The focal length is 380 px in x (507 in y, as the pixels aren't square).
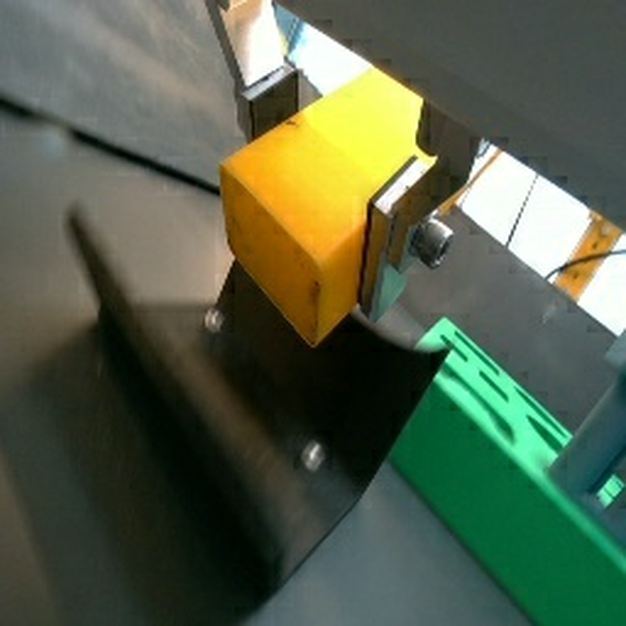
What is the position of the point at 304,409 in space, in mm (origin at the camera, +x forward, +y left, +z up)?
(201, 1, -38)

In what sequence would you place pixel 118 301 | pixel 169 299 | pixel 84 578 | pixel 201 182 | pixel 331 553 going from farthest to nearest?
pixel 201 182
pixel 169 299
pixel 331 553
pixel 118 301
pixel 84 578

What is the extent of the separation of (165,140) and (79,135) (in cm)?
8.1

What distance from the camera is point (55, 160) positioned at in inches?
9.83

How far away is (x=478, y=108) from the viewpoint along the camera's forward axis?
0.065 m

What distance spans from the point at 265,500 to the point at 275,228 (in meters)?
0.079

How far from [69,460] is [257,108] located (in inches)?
4.14

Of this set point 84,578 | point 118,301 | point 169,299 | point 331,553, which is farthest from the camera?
point 169,299

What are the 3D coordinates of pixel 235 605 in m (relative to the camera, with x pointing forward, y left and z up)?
(0.117, 0.022, -0.068)

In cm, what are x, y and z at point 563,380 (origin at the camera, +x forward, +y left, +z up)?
(50.4, -34.3, -6.7)

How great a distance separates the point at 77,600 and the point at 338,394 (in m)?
0.124

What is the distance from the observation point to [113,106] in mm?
319

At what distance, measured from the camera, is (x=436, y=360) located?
0.554 feet

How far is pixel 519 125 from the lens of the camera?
0.061 metres

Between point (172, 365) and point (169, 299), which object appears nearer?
point (172, 365)

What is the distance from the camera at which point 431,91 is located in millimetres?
70

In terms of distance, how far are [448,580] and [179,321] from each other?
0.167 meters

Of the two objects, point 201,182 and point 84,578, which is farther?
point 201,182

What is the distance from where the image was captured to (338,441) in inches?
7.55

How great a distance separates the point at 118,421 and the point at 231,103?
1.277ft

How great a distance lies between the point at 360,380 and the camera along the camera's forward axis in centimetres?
18.6

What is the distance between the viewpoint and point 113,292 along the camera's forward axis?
0.411 ft

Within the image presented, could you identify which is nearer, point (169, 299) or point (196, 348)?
point (196, 348)
